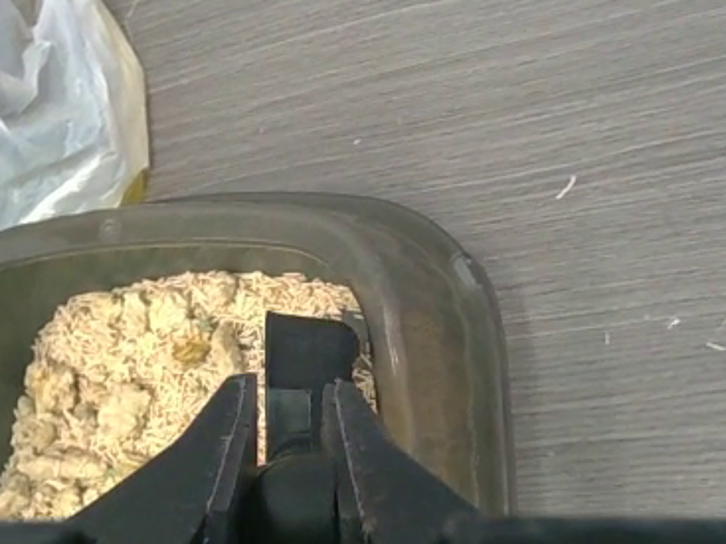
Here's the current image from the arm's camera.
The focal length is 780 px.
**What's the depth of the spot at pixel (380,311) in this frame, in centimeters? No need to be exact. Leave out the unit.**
24

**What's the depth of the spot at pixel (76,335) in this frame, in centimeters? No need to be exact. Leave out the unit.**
37

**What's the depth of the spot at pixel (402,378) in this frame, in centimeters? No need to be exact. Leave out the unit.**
24

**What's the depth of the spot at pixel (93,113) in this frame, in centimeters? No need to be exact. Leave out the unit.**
38

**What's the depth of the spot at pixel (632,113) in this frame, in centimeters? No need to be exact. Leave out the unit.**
34

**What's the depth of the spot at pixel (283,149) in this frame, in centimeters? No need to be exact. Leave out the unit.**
39

